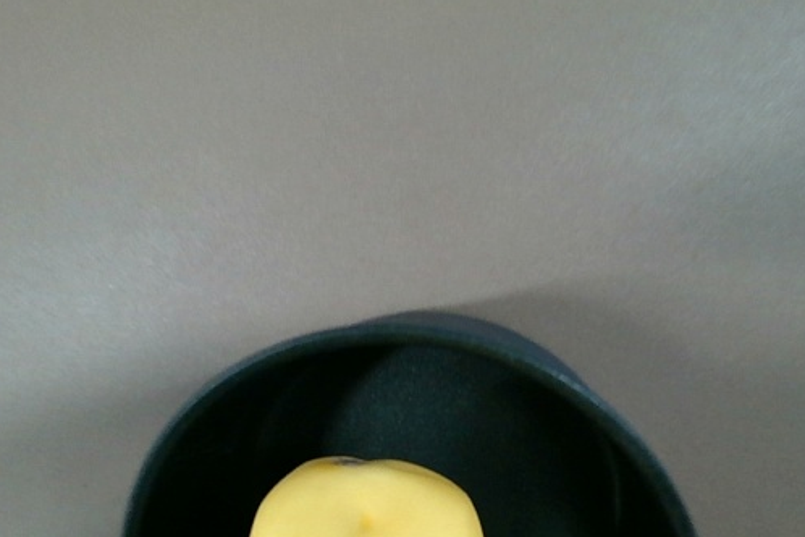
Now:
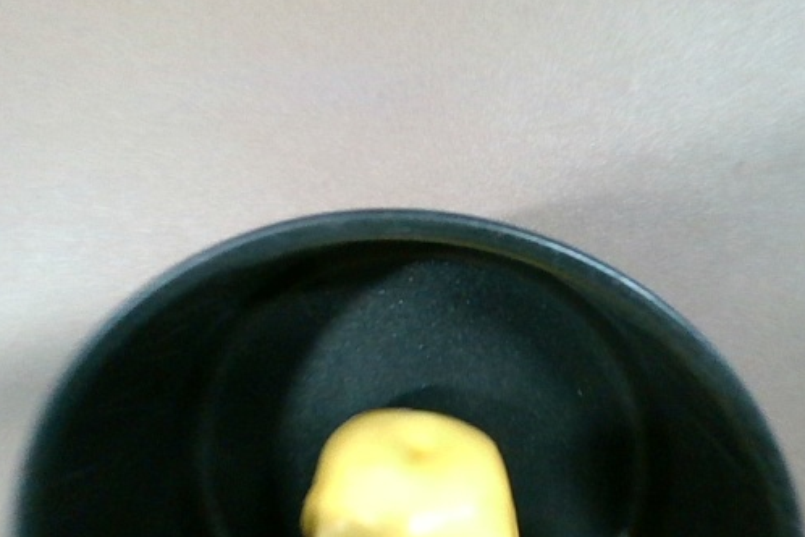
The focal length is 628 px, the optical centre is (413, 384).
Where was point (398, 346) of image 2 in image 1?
[413, 399]
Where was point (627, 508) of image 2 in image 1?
[604, 536]
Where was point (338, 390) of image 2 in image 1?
[364, 433]
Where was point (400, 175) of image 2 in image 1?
[415, 263]
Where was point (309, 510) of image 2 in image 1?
moved
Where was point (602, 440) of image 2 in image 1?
[581, 479]
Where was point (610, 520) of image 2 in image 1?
out of view
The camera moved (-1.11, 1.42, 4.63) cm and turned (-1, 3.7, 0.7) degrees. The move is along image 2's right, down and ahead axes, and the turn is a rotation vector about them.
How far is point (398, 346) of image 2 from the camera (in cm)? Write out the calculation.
Same point in image 1: (413, 399)
Lens distortion: small
With the camera's turn undone = (413, 399) rotated by (1, -3.7, -0.7) degrees = (373, 388)
Shift in y = 388 − 346 = 42 px
Pixels from centre = 388 − 384 = 4 px
Depth = (focal length × move down − pixels from centre × move ahead) / shift = (628 × 1.42 − 4 × 4.63) / 42 = (891.76 − 18.52) / 42 = 873.24 / 42 = 20.8 cm
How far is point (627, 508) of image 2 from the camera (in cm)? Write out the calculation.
Same point in image 1: (604, 536)
Lens distortion: small
With the camera's turn undone = (604, 536) rotated by (1, -3.7, -0.7) degrees = (562, 520)
Shift in x = 562 − 627 = -65 px
Pixels from centre = 562 − 413 = 149 px
Depth = (focal length × move right − pixels from centre × move ahead) / shift = (628 × (-1.11) − 149 × 4.63) / (-65) = (-697.08 − 689.87) / (-65) = -1386.95 / (-65) = 21.3 cm
